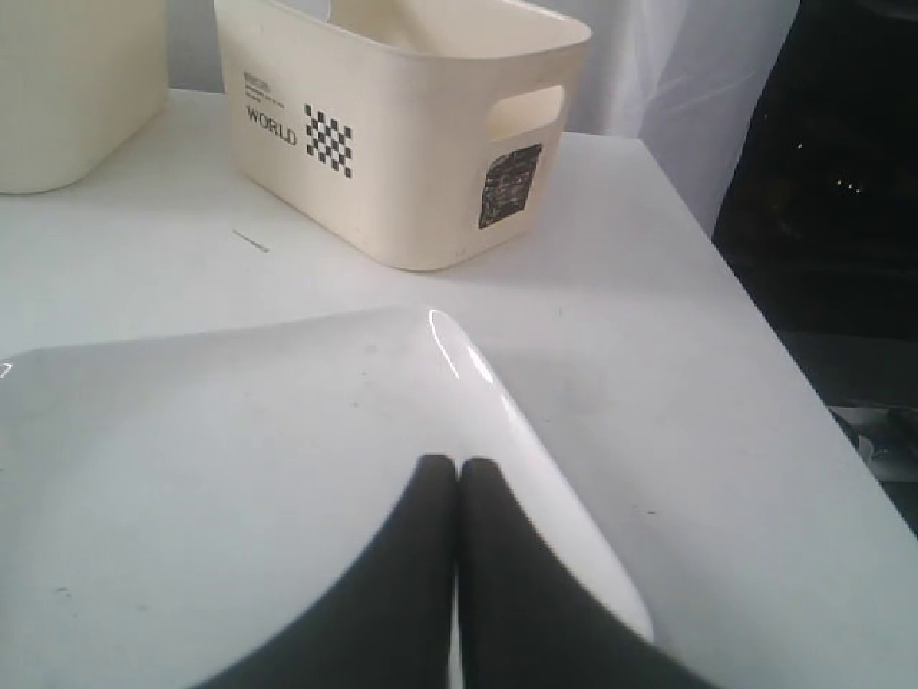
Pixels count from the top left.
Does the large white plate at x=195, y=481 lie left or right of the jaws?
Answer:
left
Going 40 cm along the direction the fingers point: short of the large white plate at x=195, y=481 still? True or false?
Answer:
false
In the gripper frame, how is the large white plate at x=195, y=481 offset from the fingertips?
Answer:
left: 11.3 cm / down: 10.6 cm / forward: 16.8 cm
